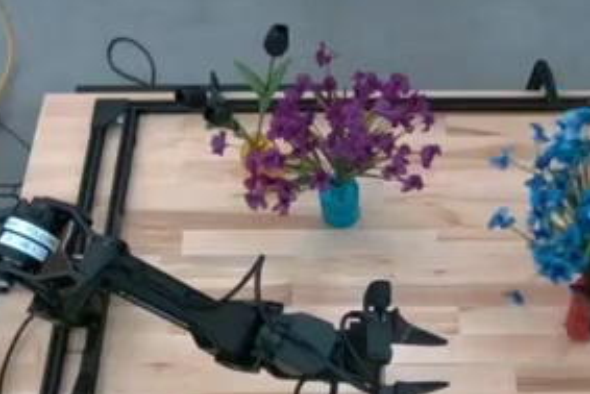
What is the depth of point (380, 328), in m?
0.733
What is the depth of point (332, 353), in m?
0.764
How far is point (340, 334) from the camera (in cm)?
77.4
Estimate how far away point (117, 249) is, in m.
0.678
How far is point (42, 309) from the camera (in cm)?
90.6
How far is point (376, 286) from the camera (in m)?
0.811
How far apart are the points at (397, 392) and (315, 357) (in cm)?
12.4
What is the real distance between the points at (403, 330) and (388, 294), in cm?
4.6
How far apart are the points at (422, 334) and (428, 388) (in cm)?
6.5
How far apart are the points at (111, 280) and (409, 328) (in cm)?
34.7
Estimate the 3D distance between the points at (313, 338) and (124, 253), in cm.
21.4
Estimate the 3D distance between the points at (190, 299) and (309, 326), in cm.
13.8
